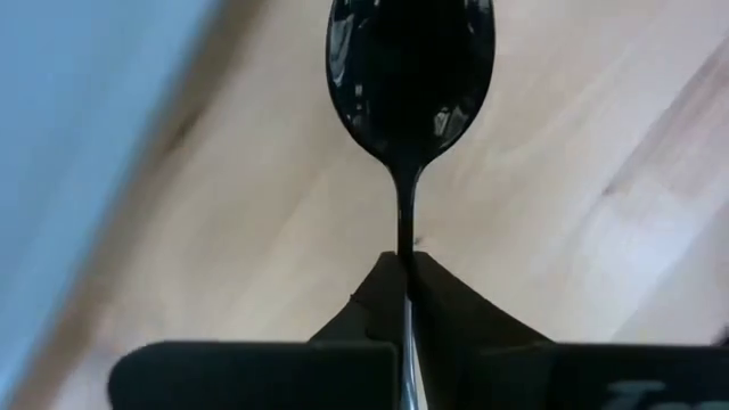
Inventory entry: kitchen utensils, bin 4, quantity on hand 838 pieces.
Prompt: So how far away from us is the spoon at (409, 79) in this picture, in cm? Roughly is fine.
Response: Approximately 9 cm.

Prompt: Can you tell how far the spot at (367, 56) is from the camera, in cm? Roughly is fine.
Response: Around 9 cm.

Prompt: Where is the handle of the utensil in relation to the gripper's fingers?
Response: between the gripper's fingertips

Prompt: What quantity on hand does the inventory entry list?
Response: The entry lists 838 pieces on hand.

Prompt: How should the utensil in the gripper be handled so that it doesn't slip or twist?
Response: Keep a firm, steady grip on its thin handle and move it slowly.

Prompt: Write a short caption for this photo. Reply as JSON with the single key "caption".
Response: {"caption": "A robot gripper's view of a shiny, dark spoon above a pale wooden surface"}

